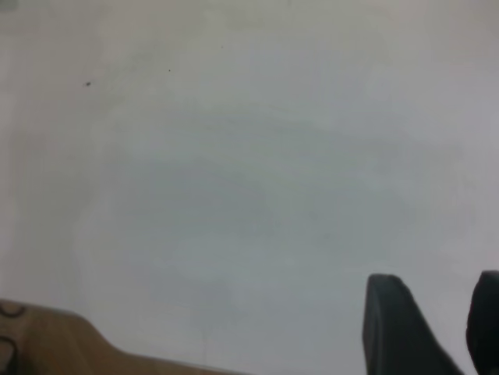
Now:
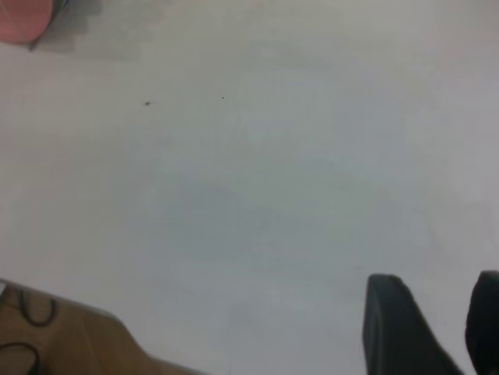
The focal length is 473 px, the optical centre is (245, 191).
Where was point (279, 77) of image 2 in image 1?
[226, 44]
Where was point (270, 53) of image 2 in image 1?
[214, 18]
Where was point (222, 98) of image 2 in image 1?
[168, 71]
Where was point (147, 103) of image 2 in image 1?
[88, 83]
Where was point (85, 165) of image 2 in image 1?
[28, 158]
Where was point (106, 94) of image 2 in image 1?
[42, 78]
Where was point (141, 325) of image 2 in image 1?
[108, 321]
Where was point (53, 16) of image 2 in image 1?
out of view
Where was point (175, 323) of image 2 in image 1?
[143, 315]
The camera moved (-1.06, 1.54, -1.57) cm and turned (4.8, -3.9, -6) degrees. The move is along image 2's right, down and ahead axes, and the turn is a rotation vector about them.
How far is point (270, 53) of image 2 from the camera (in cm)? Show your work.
Same point in image 1: (214, 18)
Lens distortion: small
Corrected for the turn = (214, 18) rotated by (-4.8, 3.9, 6) degrees = (262, 61)
Shift in x = 262 - 270 = -8 px, too small to triangulate
Estimated depth ≈ 60.8 cm
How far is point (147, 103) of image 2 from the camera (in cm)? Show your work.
Same point in image 1: (88, 83)
Lens distortion: small
Corrected for the turn = (88, 83) rotated by (-4.8, 3.9, 6) degrees = (135, 112)
Shift in x = 135 - 147 = -12 px
Pixels from centre = 135 - 245 = -110 px
Depth = (focal length · move right - pixels from centre · move ahead) / shift = (473 · (-1.06) - (-110) · (-1.57)) / (-12) = (-501.38 - 172.7) / (-12) = -674.08 / (-12) = 56.2 cm
